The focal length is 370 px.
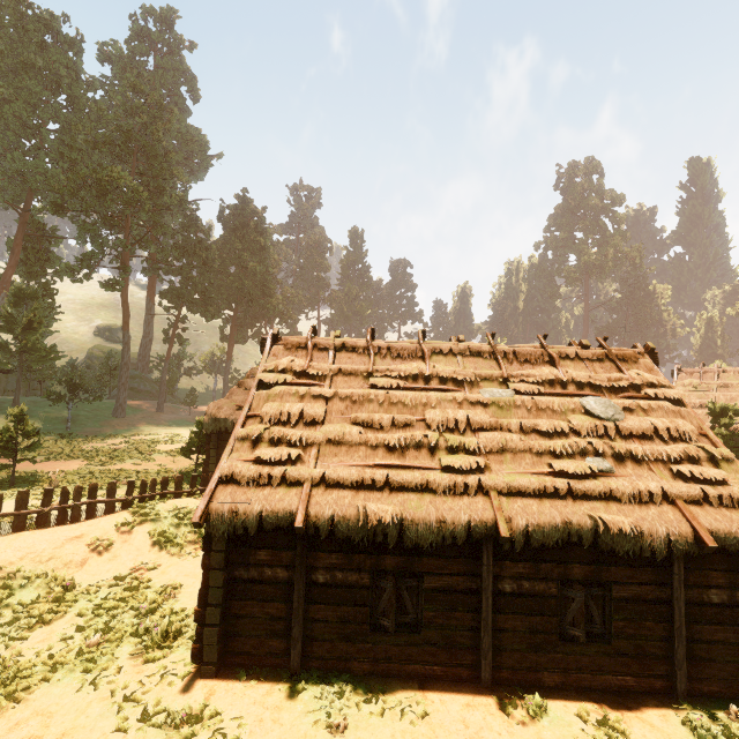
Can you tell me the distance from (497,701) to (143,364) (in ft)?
199

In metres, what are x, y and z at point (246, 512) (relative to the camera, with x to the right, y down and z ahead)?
(-2.57, 2.98, 7.73)

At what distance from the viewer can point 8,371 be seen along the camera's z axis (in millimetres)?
33562

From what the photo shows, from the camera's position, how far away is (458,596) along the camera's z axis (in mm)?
7902

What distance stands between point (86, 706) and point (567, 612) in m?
9.52

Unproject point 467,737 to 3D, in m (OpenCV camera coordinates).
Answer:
(1.70, 6.40, 6.43)

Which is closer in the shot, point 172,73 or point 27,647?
point 27,647

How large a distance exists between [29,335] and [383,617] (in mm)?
41638

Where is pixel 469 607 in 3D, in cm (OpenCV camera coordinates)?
(213, 508, 788)

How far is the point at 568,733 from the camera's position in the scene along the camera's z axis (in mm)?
6582

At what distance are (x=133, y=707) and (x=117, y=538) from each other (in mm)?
7243

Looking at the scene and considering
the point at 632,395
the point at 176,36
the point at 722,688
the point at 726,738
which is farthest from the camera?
the point at 176,36

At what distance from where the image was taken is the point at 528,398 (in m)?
10.2

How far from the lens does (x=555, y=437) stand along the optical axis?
9.44 metres

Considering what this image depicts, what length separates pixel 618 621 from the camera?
307 inches

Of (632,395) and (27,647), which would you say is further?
(632,395)

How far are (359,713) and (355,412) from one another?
238 inches

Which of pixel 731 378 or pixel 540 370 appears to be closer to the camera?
pixel 540 370

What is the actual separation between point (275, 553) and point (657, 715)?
8087mm

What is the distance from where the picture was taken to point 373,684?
24.8ft

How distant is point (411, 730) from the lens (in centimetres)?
652

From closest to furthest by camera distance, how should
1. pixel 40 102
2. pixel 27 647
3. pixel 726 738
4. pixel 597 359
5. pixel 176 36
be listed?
pixel 726 738
pixel 27 647
pixel 597 359
pixel 40 102
pixel 176 36

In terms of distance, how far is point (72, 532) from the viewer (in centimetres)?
1219
